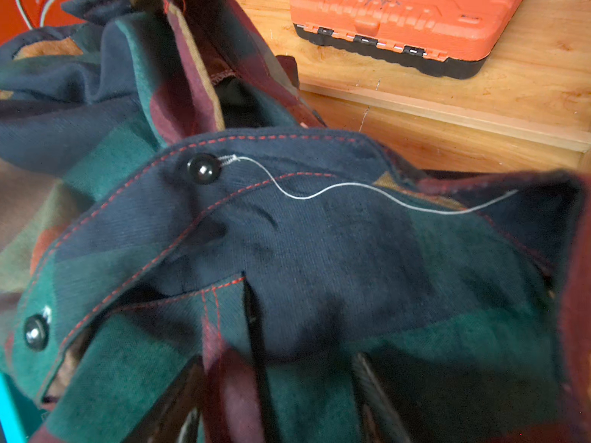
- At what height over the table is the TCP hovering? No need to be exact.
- around 18 centimetres
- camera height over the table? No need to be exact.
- around 28 centimetres
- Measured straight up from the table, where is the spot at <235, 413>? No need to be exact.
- around 19 centimetres
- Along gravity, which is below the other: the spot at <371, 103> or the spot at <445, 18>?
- the spot at <371, 103>
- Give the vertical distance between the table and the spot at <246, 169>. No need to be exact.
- around 20 centimetres
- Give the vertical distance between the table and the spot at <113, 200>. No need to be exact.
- around 22 centimetres
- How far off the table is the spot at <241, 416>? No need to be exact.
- around 19 centimetres
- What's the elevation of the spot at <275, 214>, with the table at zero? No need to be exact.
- around 19 centimetres
